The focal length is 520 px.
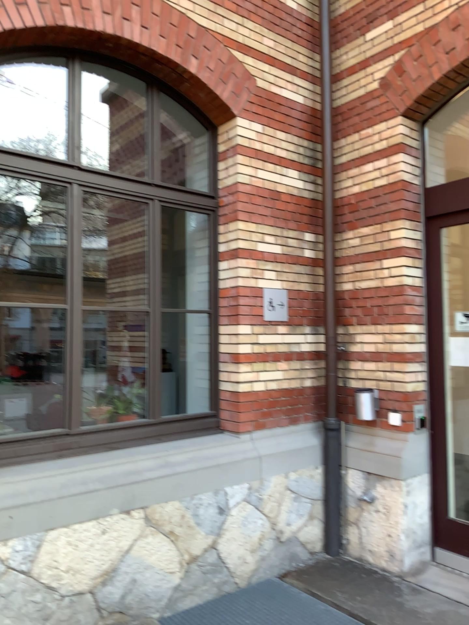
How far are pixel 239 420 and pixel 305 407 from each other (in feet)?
2.21

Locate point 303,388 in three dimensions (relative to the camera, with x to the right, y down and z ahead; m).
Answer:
(0.56, 0.67, 4.19)

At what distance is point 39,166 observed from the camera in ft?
10.5

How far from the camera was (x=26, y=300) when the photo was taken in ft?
10.1

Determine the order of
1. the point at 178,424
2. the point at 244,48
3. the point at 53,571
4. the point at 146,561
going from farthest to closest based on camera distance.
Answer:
the point at 244,48 → the point at 178,424 → the point at 146,561 → the point at 53,571

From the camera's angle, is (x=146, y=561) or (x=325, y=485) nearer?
(x=146, y=561)

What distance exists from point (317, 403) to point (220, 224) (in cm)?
167

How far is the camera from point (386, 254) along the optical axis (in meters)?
3.91

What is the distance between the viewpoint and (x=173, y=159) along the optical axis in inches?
167

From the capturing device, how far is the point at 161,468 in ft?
10.5

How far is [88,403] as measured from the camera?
3504 millimetres

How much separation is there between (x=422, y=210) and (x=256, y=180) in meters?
1.31

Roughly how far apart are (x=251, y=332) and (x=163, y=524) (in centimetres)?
146

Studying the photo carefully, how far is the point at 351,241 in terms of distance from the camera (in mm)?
4141

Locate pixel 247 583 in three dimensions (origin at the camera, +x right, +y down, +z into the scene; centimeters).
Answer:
(9, 191, 354)

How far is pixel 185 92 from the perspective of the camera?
3.80 metres

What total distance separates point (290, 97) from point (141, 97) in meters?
1.20

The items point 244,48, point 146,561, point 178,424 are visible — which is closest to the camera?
point 146,561

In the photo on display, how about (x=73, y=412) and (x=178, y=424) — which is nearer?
(x=73, y=412)

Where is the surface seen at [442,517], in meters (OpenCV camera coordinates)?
(1.54, 1.56, 3.81)

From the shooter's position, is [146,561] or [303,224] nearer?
[146,561]

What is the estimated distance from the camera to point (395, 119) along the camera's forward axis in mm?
3877

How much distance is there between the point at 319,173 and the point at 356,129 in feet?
1.46
